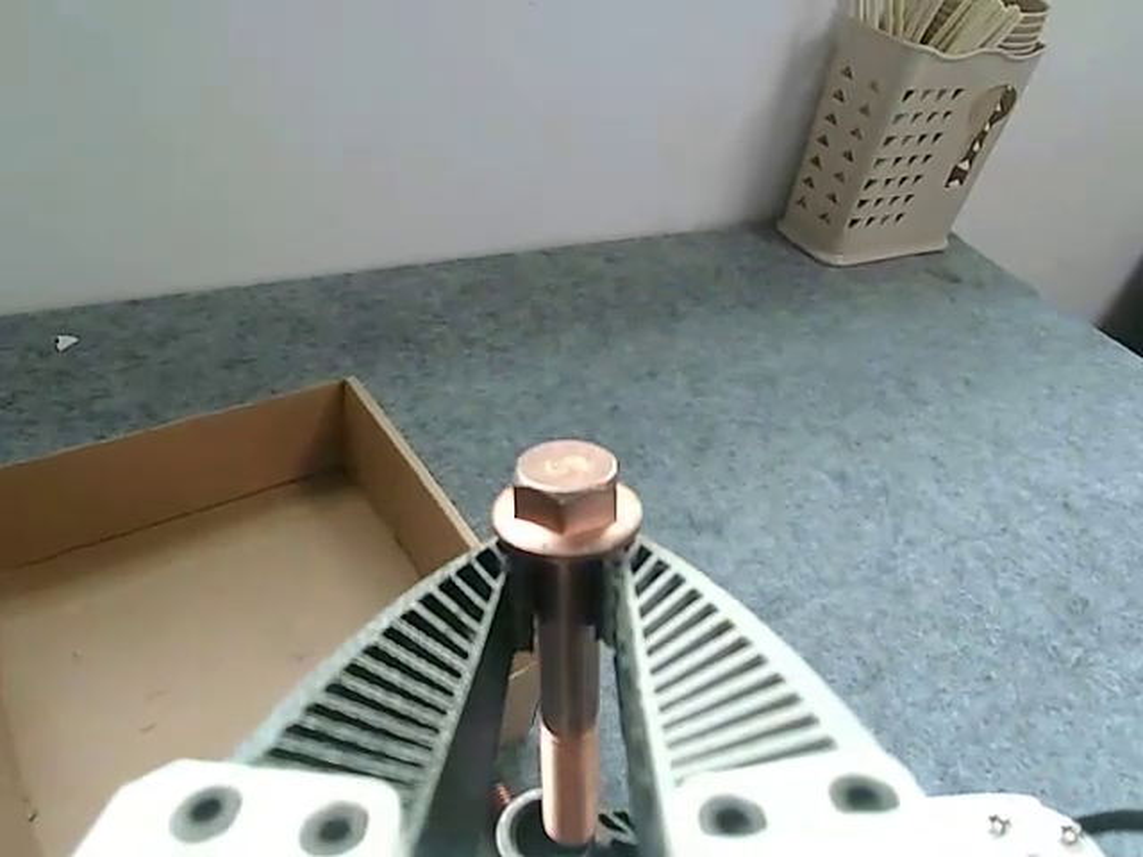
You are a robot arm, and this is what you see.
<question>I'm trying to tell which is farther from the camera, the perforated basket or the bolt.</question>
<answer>the perforated basket</answer>
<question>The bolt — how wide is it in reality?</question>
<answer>0.015 m</answer>
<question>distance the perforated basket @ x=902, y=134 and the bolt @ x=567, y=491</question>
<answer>0.560 m</answer>
